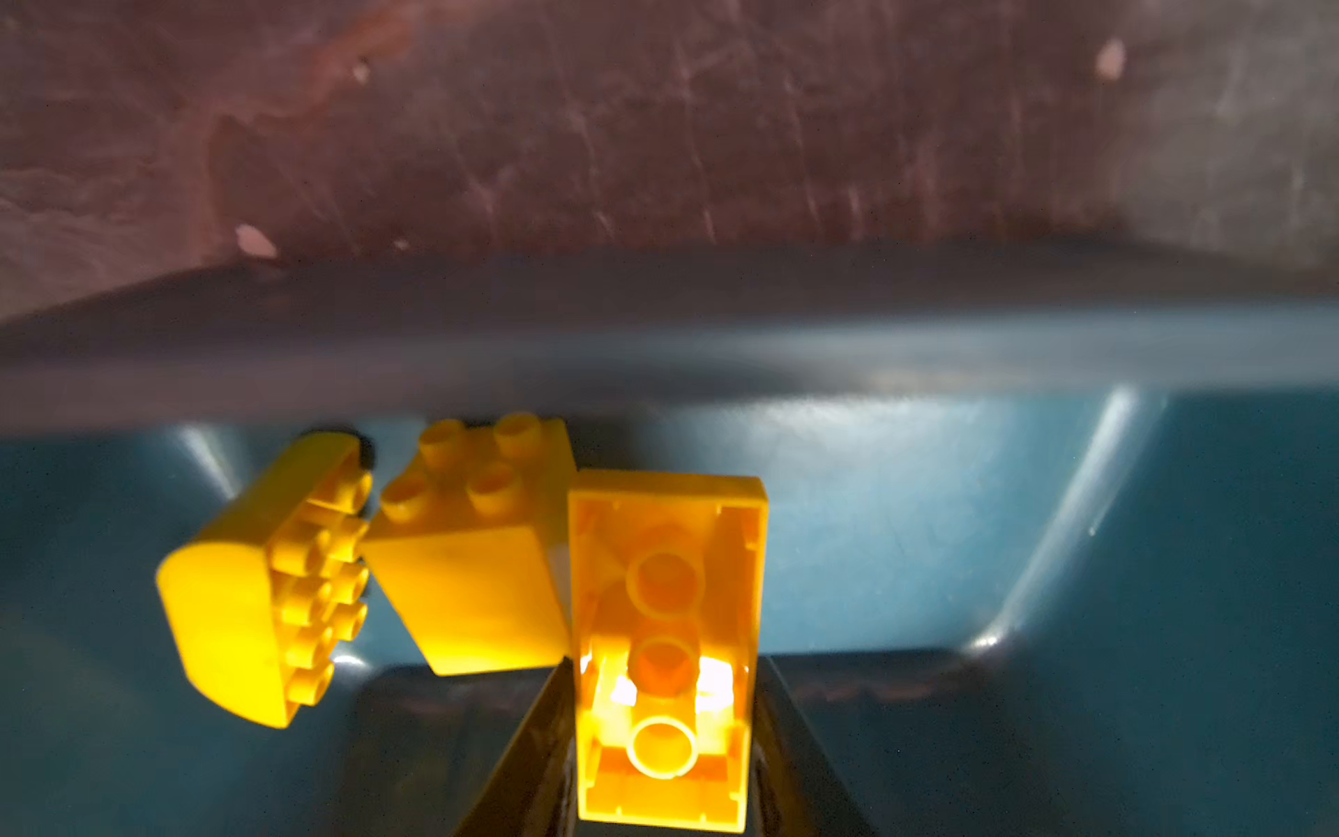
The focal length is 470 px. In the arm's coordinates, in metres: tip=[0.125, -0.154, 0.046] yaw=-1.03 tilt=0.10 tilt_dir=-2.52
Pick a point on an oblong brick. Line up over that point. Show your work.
Oblong brick: at (663, 579)
Going straight down, the gripper lands at: (660, 688)
Error right in the picture ~ 0.001 m
Error up in the picture ~ 0.029 m
Picture right, in the arm's axes = (cos(yaw), sin(yaw)) = (cos(-1.03), sin(-1.03)) = (0.515, -0.857)
Picture up, in the arm's axes = (-sin(yaw), cos(yaw)) = (0.857, 0.515)
Move = error right * picture right + error up * picture up = 0.001 * (0.515, -0.857) + 0.029 * (0.857, 0.515) = (0.025, 0.014) m
New position = tip + move = (0.125, -0.154) + (0.025, 0.014) = (0.150, -0.140) m
Distance to move = sqrt(0.025**2 + 0.014**2) = 0.029 m
Already lined up (within 0.02 m)? 0.029 >= 0.02, so no
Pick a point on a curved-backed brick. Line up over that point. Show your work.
Curved-backed brick: at (225, 616)
Going straight down, the gripper lands at: (660, 688)
Error right in the picture ~ -0.084 m
Error up in the picture ~ 0.014 m
Picture right, in the arm's axes = (cos(yaw), sin(yaw)) = (cos(-1.03), sin(-1.03)) = (0.515, -0.857)
Picture up, in the arm's axes = (-sin(yaw), cos(yaw)) = (0.857, 0.515)
Move = error right * picture right + error up * picture up = -0.084 * (0.515, -0.857) + 0.014 * (0.857, 0.515) = (-0.031, 0.079) m
New position = tip + move = (0.125, -0.154) + (-0.031, 0.079) = (0.094, -0.075) m
Distance to move = sqrt((-0.031)**2 + 0.079**2) = 0.085 m
Already lined up (within 0.02 m)? 0.085 >= 0.02, so no
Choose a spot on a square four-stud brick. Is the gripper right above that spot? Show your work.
Square four-stud brick: at (471, 579)
Going straight down, the gripper lands at: (660, 688)
Error right in the picture ~ -0.034 m
Error up in the picture ~ 0.024 m
Picture right, in the arm's axes = (cos(yaw), sin(yaw)) = (cos(-1.03), sin(-1.03)) = (0.515, -0.857)
Picture up, in the arm's axes = (-sin(yaw), cos(yaw)) = (0.857, 0.515)
Move = error right * picture right + error up * picture up = -0.034 * (0.515, -0.857) + 0.024 * (0.857, 0.515) = (0.003, 0.041) m
New position = tip + move = (0.125, -0.154) + (0.003, 0.041) = (0.128, -0.113) m
Distance to move = sqrt(0.003**2 + 0.041**2) = 0.041 m
Lined up (within 0.02 m)? 0.041 >= 0.02, so no
